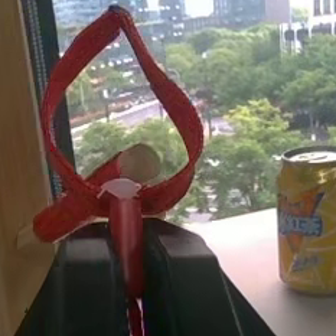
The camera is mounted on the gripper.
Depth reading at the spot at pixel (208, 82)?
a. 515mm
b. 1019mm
b
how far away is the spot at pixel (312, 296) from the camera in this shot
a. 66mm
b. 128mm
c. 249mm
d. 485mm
d
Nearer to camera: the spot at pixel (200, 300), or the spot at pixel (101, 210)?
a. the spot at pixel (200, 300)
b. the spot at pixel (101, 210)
a
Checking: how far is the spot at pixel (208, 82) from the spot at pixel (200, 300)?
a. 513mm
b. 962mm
b
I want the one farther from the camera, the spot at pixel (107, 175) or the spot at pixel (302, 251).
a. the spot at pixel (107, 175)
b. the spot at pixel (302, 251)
b
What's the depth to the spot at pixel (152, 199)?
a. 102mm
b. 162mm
a
